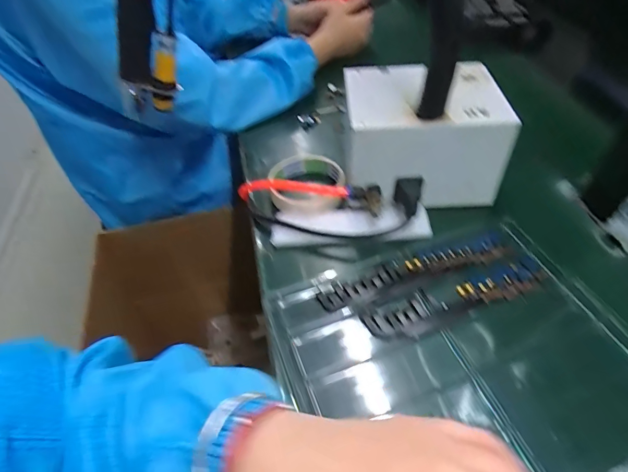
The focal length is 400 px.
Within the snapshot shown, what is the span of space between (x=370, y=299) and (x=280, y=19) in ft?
1.805

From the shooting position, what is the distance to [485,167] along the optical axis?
0.394m

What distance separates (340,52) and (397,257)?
1.347 feet

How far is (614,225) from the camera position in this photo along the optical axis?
378mm

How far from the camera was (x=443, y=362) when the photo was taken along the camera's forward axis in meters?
0.319

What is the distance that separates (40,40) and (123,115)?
0.422 feet

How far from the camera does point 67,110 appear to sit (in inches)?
22.91

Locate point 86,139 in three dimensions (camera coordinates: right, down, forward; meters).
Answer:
(-0.346, -0.147, 0.613)

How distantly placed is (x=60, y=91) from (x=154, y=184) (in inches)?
7.24

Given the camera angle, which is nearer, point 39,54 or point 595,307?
point 595,307

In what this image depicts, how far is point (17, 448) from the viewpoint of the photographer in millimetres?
215

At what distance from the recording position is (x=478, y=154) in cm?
38.2

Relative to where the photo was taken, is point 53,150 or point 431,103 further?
point 53,150

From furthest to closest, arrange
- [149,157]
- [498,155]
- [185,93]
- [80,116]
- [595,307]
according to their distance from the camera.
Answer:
[149,157], [80,116], [185,93], [498,155], [595,307]

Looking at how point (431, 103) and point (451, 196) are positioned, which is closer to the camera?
point (431, 103)

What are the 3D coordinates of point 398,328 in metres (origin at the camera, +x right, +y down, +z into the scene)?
(0.071, 0.078, 0.340)

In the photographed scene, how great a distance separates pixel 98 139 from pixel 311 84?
0.333 metres

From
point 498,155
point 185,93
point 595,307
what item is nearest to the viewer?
point 595,307

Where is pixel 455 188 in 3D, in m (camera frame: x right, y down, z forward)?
(0.147, -0.050, 0.418)

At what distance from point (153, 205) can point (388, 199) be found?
44.7 cm

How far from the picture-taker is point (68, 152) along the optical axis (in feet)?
2.052

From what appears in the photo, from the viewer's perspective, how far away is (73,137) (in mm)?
606

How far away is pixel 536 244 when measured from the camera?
0.413 meters
